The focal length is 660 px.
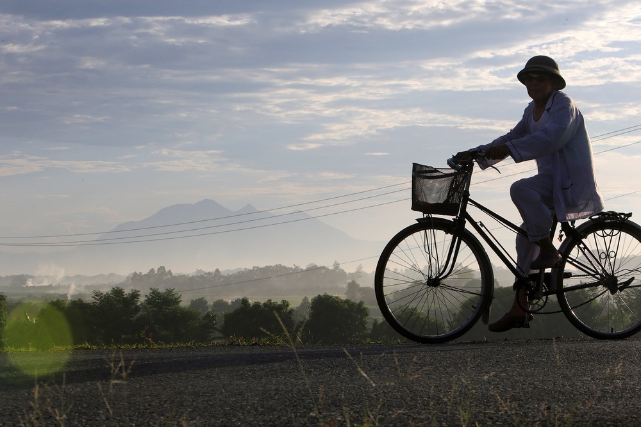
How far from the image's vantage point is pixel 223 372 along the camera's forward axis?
4.67 m

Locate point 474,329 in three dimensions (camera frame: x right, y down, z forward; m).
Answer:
(14.07, 10.59, 60.28)

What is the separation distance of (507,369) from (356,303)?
185ft

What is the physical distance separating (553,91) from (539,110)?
234 mm

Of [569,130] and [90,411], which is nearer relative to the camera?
[90,411]

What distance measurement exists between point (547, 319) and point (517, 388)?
208 feet

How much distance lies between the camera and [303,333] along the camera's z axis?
28.1ft

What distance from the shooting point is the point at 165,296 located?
211 feet

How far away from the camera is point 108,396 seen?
386cm

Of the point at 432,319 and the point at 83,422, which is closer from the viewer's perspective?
the point at 83,422

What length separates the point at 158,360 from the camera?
5418 millimetres

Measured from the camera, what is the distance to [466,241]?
6.25 m

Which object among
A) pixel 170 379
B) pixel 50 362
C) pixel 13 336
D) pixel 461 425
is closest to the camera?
pixel 461 425

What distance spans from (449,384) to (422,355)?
126 centimetres

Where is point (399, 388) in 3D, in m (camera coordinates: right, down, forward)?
(0.46, 1.01, 3.83)

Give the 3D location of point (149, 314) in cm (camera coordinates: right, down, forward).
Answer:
(-1651, 972, 6384)

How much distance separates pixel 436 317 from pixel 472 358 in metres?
1.19

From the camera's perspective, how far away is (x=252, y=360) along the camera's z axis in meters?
5.27

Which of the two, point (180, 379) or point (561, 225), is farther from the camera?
point (561, 225)

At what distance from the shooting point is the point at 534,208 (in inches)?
236

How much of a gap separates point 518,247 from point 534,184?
67 centimetres

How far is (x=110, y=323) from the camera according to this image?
6166 centimetres

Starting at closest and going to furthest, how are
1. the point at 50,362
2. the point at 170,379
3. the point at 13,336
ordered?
the point at 170,379, the point at 50,362, the point at 13,336
